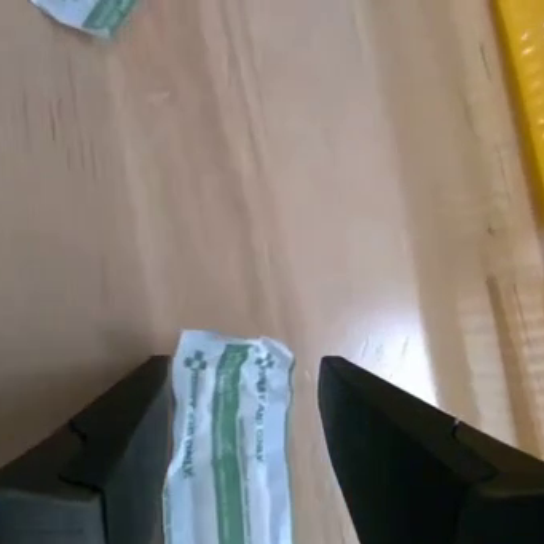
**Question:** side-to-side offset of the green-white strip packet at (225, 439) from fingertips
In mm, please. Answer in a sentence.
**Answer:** Seen from the wrist camera, the green-white strip packet at (225, 439) is offset from the fingertips by 6 mm left.

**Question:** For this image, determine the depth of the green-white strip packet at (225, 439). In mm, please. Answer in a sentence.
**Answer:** The z-distance from the camera to the green-white strip packet at (225, 439) is 105 mm.

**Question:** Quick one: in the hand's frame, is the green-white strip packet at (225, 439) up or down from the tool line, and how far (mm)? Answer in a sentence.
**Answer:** For the arm to point straight at the green-white strip packet at (225, 439), its up/down shift in the gripper's own frame is 10 mm down.

